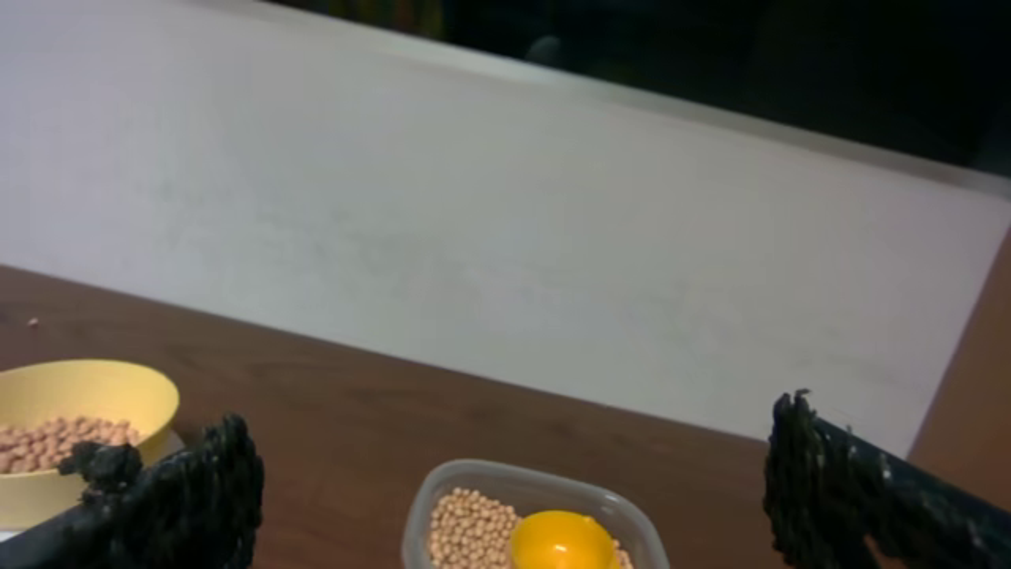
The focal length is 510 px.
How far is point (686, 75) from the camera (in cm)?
56.9
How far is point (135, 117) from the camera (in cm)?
57.9
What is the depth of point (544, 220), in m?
0.59
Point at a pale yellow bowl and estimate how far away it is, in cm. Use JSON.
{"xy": [92, 388], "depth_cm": 34.9}
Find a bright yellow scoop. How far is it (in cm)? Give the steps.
Location: (559, 539)
Edges: (511, 539), (612, 539)
Size in the image = 612 − 511 = 101 px
True size ≈ 6.3 cm
Distance from the camera = focal length × true size ÷ size in the image = 510 × 6.3 ÷ 101 = 31.8 cm
